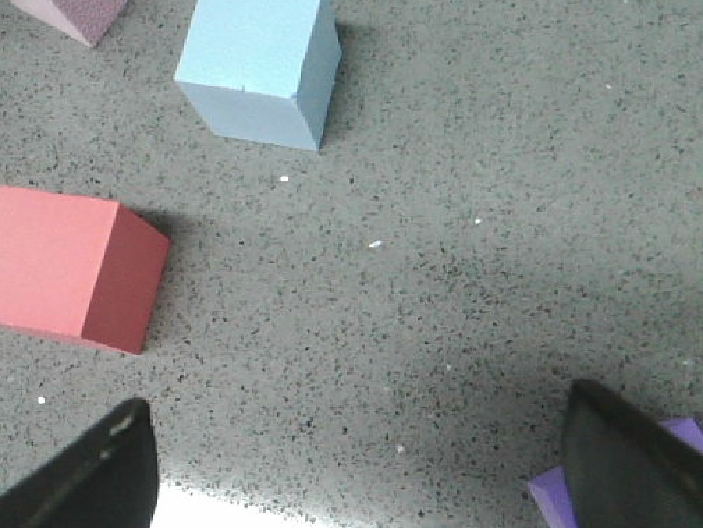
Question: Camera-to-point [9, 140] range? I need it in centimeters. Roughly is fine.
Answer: Approximately 39 cm.

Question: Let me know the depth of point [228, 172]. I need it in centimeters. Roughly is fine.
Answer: Roughly 37 cm.

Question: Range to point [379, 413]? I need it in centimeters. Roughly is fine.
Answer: Point [379, 413] sits about 33 cm away.

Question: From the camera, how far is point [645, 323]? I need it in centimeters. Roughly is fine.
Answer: I'd say 32 cm.

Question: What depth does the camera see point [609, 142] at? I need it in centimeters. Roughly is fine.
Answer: Depth: 35 cm.

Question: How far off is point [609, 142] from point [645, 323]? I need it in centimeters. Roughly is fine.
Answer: 9 cm or so.

